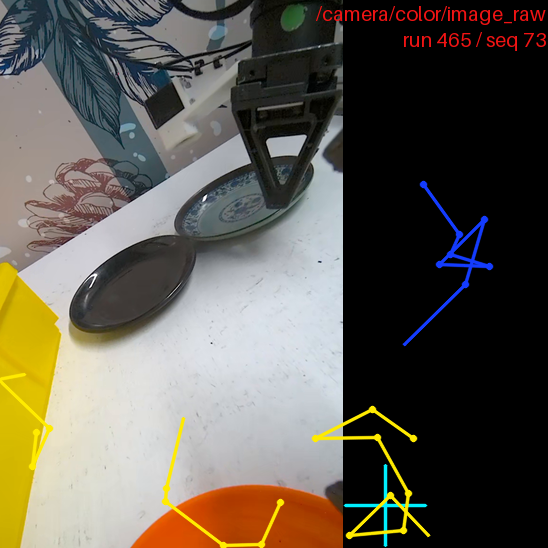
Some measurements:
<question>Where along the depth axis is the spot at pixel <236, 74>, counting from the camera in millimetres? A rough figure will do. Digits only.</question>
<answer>287</answer>
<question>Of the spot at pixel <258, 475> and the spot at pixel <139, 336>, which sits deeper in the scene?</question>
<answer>spot at pixel <139, 336></answer>
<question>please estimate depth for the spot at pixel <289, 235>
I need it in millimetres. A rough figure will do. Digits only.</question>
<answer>321</answer>
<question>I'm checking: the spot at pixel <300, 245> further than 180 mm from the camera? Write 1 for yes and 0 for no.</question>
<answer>1</answer>
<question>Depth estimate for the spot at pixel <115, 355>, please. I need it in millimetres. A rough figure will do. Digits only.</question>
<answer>297</answer>
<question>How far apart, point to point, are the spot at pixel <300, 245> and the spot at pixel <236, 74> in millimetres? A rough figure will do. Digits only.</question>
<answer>146</answer>
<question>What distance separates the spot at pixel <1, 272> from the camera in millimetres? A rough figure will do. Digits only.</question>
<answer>317</answer>
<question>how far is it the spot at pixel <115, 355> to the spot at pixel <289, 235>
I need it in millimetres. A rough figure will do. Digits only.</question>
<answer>193</answer>
